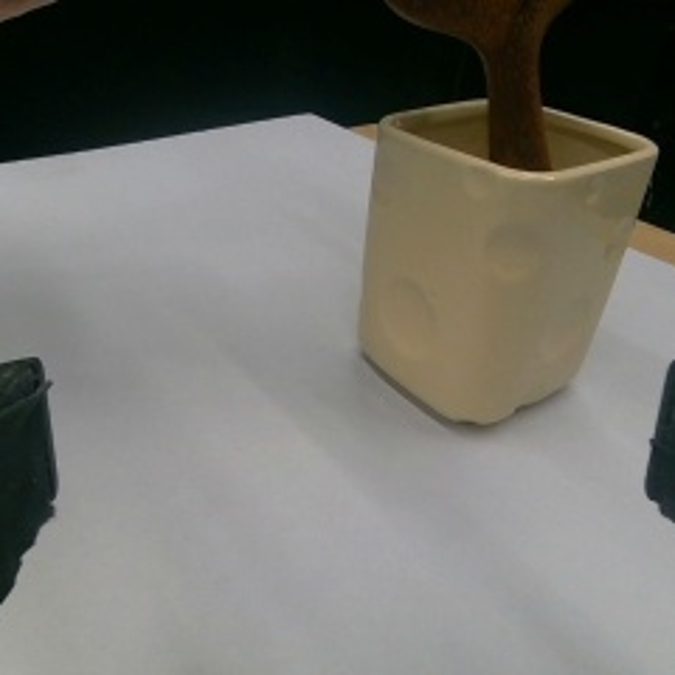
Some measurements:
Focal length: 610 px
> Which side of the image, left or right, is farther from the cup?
left
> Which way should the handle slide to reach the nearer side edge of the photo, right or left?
right
